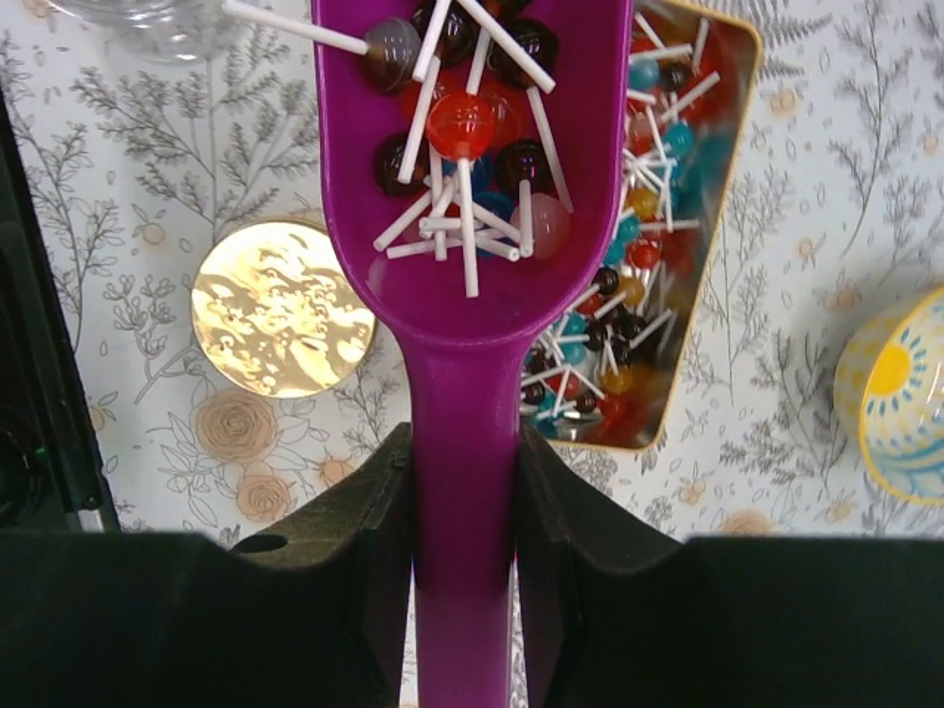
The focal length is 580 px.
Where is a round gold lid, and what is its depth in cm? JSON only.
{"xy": [283, 325], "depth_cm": 26.6}
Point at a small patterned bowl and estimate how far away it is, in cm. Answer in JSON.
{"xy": [890, 387], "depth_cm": 33.8}
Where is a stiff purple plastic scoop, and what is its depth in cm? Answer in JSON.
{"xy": [463, 345], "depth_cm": 10.8}
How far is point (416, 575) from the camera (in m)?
0.126
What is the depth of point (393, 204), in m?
0.127
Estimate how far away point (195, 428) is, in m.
0.281
